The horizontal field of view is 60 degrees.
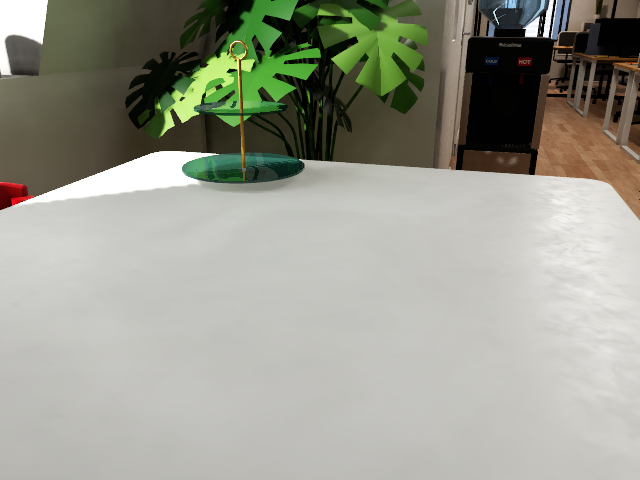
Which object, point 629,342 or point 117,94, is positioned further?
point 117,94

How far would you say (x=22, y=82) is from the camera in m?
1.516

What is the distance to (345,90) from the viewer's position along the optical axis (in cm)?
224.5

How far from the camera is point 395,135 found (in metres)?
2.254

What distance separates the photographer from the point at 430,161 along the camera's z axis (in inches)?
88.69

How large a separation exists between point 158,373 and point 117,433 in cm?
8.5

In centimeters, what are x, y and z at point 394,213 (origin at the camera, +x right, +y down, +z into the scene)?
(13.4, -4.8, 99.5)

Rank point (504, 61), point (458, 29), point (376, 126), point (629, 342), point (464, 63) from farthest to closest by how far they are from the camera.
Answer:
point (464, 63)
point (458, 29)
point (376, 126)
point (504, 61)
point (629, 342)

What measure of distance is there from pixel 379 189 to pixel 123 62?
3.936 feet

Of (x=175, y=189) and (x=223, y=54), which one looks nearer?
(x=175, y=189)

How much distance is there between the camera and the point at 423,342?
1.927 feet

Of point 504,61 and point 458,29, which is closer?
point 504,61

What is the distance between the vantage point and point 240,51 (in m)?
1.619

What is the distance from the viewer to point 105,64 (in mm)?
1808

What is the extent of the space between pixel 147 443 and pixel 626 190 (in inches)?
164.66

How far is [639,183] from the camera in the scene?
407.9 centimetres

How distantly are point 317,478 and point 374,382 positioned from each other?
0.427ft

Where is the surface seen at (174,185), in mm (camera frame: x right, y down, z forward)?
(-306, -114, 1163)

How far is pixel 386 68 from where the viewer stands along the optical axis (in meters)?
1.636

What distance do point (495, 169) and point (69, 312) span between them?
1.922m

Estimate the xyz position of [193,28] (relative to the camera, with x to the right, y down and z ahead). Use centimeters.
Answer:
(-39.4, -65.9, 172.6)

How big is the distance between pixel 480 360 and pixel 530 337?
8.0 centimetres

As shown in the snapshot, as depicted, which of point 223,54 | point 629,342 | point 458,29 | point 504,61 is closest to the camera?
point 629,342
